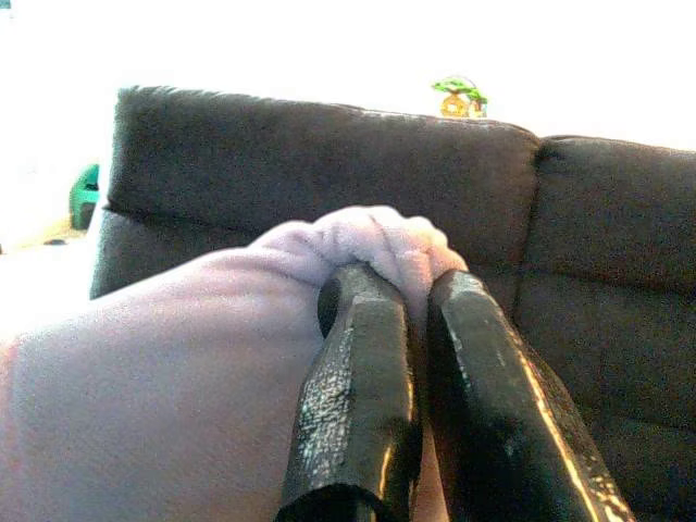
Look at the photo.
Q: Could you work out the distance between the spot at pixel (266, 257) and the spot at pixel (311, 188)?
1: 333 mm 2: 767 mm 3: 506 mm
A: 3
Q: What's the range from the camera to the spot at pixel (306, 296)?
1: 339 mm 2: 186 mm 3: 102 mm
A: 3
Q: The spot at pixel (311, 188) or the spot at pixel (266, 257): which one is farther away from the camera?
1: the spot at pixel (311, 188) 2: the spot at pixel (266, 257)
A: 1
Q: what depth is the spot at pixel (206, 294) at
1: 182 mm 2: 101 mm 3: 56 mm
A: 2
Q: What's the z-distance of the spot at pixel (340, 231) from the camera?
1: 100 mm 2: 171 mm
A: 1
